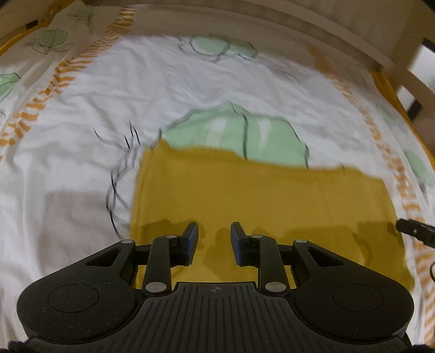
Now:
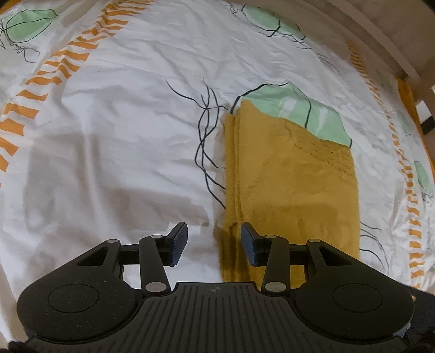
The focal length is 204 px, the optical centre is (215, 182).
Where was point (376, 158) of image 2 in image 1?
[349, 160]
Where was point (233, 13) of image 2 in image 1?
[179, 47]
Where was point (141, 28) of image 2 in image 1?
[84, 82]
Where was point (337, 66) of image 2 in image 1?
[295, 74]
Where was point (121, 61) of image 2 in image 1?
[61, 117]
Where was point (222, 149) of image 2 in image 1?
[134, 188]
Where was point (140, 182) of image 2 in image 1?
[57, 227]
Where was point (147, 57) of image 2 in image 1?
[81, 110]
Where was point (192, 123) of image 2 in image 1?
[109, 167]
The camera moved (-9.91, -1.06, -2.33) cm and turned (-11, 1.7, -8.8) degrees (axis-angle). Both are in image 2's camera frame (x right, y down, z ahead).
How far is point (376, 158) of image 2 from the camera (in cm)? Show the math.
Match in image 1: (349, 160)
Lens distortion: too large to triangulate
Depth ≈ 32.0 cm
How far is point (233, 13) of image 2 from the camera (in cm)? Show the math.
Match in image 1: (179, 47)
Lens distortion: too large to triangulate
Depth ≈ 41.9 cm
